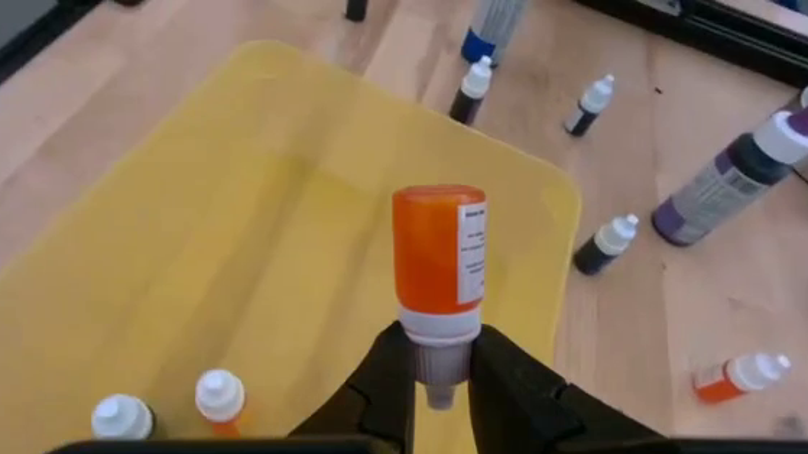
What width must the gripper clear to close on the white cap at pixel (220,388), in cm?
I'd put it at 1.8 centimeters.
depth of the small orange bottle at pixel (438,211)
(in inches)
I'd say 3.6 inches.
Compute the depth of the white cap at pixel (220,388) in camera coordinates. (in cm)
The camera is 16.7 centimeters from the white cap at pixel (220,388).
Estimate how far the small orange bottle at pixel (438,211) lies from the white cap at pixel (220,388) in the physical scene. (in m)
Looks like 0.117 meters.
